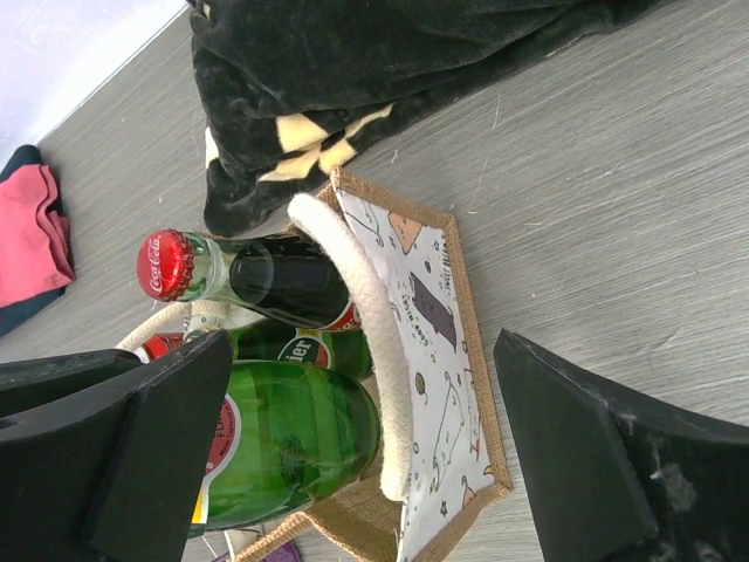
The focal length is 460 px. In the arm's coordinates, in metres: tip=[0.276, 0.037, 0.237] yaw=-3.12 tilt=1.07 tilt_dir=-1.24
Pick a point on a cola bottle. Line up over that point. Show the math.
Cola bottle: pixel (279, 275)
Where the gripper would land: (514, 340)
Offset right in the image ~ -0.065 m
Offset up in the image ~ 0.030 m
Image right, in the arm's axes = (cos(yaw), sin(yaw)) = (cos(-3.12), sin(-3.12)) = (-1.000, -0.022)
Image up, in the arm's axes = (-sin(yaw), cos(yaw)) = (0.022, -1.000)
Move = offset right * image right + offset up * image up = -0.065 * (-1.000, -0.022) + 0.030 * (0.022, -1.000) = (0.066, -0.029) m
New position = tip + move = (0.276, 0.037) + (0.066, -0.029) = (0.342, 0.008) m
Distance to move = sqrt(0.066**2 + (-0.029)**2) = 0.072 m
Lined up before the move (within 0.02 m)? 0.072 >= 0.02, so no
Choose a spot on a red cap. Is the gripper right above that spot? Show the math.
Red cap: pixel (165, 256)
Where the gripper would land: (514, 340)
Offset right in the image ~ -0.071 m
Offset up in the image ~ 0.031 m
Image right, in the arm's axes = (cos(yaw), sin(yaw)) = (cos(-3.12), sin(-3.12)) = (-1.000, -0.022)
Image up, in the arm's axes = (-sin(yaw), cos(yaw)) = (0.022, -1.000)
Move = offset right * image right + offset up * image up = -0.071 * (-1.000, -0.022) + 0.031 * (0.022, -1.000) = (0.072, -0.029) m
New position = tip + move = (0.276, 0.037) + (0.072, -0.029) = (0.348, 0.008) m
Distance to move = sqrt(0.072**2 + (-0.029)**2) = 0.078 m
Lined up (within 0.02 m)? 0.078 >= 0.02, so no
